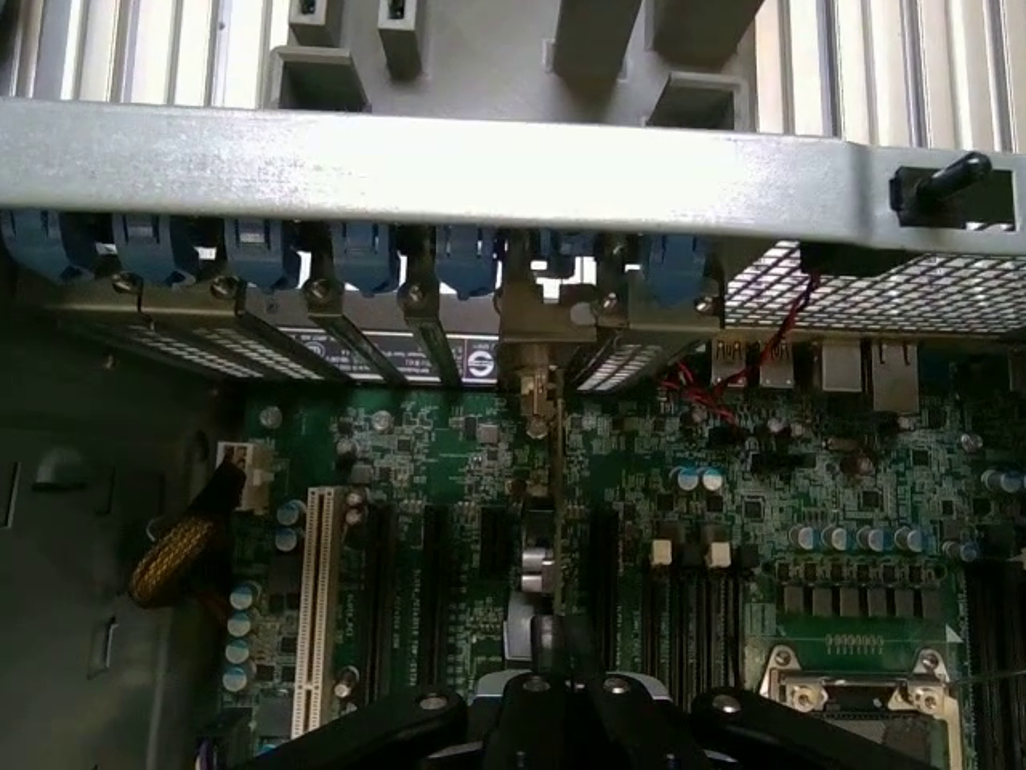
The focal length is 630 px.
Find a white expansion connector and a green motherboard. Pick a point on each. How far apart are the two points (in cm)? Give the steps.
White expansion connector: pixel (323, 549), depth ≈ 22.3 cm
Green motherboard: pixel (850, 512), depth ≈ 24.0 cm
Offset across the image ≈ 19.7 cm
Depth offset = 24.0 − 22.3 = 1.7 cm
Distance = √(offset across the image² + depth offset²) = √(19.7² + 1.7²) = 19.8 cm
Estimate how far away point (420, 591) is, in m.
0.231
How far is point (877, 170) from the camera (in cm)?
9.6
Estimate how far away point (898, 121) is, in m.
0.290
